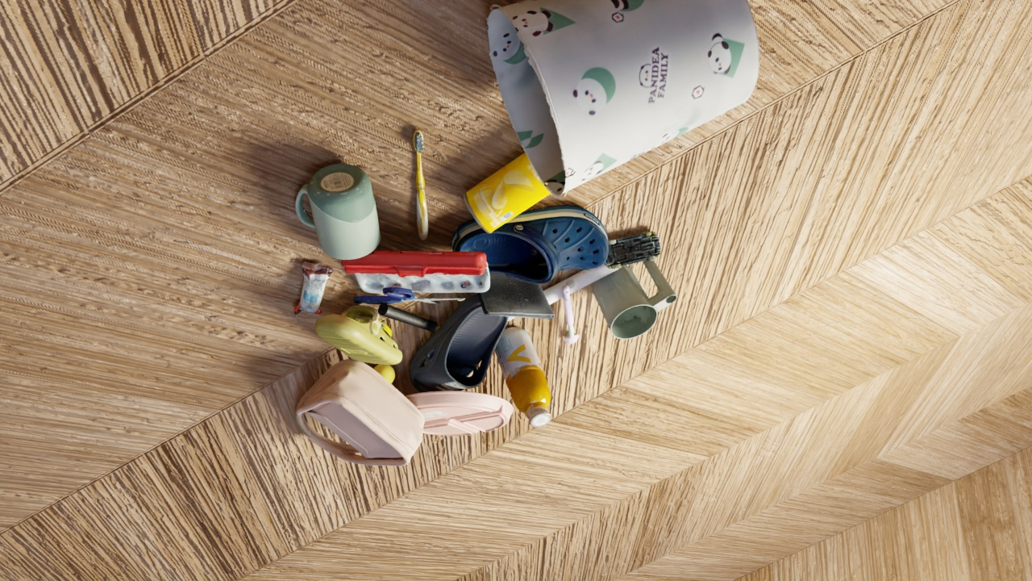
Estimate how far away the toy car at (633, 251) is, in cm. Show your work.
Edge pixels: (607, 258), (660, 246)
Real size parallel to the image plane: about 9.0 cm
Size in the image = sqrt((660 - 607)^2 + (258 - 246)^2) = 54 px
Focal length: about 740 px
Distance from the camera = focal length * real size / size in the image = 740 * 9.0 / 54 = 123.3 cm
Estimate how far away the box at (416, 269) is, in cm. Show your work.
Edge pixels: (345, 272), (489, 272)
Real size parallel to the image plane: about 20.8 cm
Size in the image = 489 - 345 = 144 px
Distance from the camera = focal length * real size / size in the image = 740 * 20.8 / 144 = 106.9 cm
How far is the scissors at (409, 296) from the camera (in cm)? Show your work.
Edge pixels: (353, 298), (466, 298)
Real size parallel to the image plane: about 17.3 cm
Size in the image = 466 - 353 = 113 px
Distance from the camera = focal length * real size / size in the image = 740 * 17.3 / 113 = 113.3 cm
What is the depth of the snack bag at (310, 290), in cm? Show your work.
Edge pixels: (317, 262), (309, 313)
Real size parallel to the image plane: about 7.6 cm
Size in the image = sqrt((317 - 309)^2 + (313 - 262)^2) = 52 px
Distance from the camera = focal length * real size / size in the image = 740 * 7.6 / 52 = 108.2 cm
